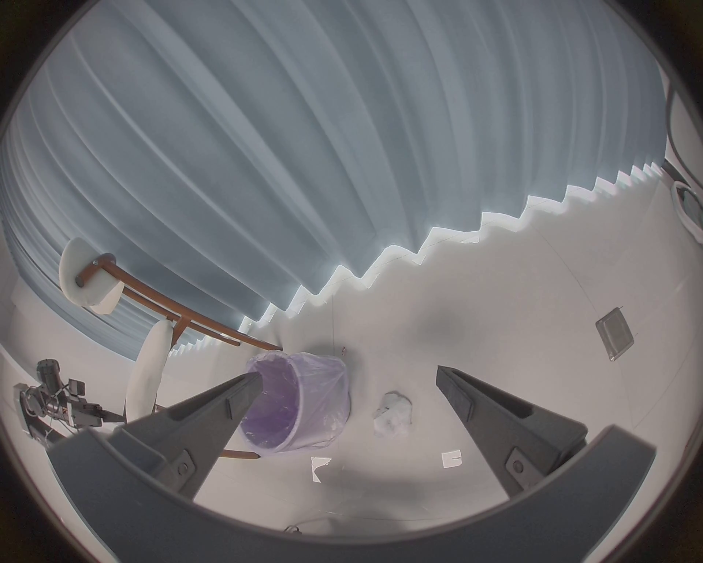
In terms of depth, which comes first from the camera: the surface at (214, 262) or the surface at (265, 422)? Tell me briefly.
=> The surface at (265, 422) sits closer.
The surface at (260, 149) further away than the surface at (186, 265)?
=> No.
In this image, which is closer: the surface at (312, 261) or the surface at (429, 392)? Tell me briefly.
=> The surface at (429, 392) is closest.
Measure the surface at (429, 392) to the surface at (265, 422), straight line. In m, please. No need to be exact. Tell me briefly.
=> Estimated: 0.41 m.
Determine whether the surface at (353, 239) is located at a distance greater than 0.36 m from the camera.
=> Yes.
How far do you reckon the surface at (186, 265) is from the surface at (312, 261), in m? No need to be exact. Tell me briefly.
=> Roughly 0.50 m in a straight line.
